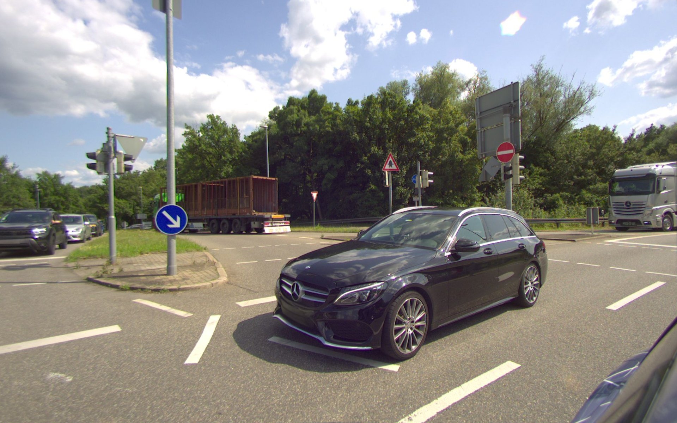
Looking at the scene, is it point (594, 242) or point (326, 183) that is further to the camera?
point (326, 183)

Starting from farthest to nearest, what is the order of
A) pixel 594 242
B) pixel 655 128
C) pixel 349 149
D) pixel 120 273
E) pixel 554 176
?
pixel 655 128 > pixel 554 176 > pixel 349 149 > pixel 594 242 > pixel 120 273

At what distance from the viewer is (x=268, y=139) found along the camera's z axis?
105ft

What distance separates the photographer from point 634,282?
667 cm

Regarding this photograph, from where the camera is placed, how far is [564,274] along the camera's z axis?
24.3 feet

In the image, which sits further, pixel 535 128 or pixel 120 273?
pixel 535 128

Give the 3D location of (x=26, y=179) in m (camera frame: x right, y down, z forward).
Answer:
(-67.75, -5.92, 77.17)

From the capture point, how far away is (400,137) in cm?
3162

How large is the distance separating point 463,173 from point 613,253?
66.1ft

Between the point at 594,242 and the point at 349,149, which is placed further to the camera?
the point at 349,149

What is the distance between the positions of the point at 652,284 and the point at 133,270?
10845 millimetres

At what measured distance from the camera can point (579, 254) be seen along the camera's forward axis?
10198 mm

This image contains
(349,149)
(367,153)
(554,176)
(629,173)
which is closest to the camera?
(629,173)

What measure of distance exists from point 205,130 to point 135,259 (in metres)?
27.1

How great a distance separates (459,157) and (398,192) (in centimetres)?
569

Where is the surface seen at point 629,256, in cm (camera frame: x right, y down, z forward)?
(837, 133, 992)

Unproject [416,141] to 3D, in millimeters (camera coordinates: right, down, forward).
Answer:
(7094, -5450, 30135)

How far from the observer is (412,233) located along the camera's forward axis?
5833mm

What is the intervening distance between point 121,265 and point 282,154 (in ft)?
94.4

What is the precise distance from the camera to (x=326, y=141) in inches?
1234

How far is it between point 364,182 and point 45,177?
77.4m

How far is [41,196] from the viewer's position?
244 feet

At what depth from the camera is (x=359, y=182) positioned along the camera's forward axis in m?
32.6
